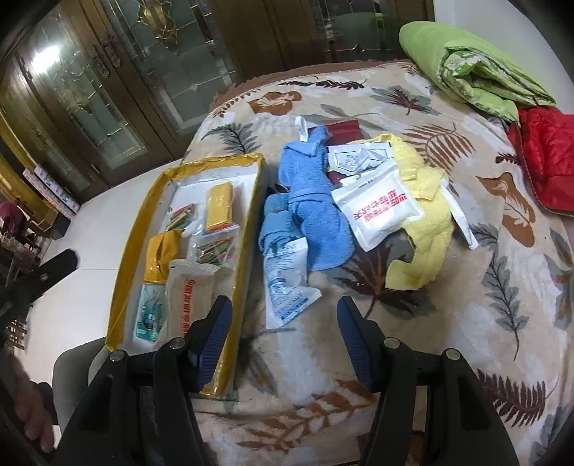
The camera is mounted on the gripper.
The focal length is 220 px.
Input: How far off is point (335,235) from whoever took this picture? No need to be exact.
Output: About 22 cm.
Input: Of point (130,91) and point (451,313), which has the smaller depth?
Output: Going with point (451,313).
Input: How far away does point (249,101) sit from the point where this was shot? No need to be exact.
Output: The depth is 47 cm.
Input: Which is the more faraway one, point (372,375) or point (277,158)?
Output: It's point (277,158).
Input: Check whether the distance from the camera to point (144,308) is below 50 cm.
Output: Yes.
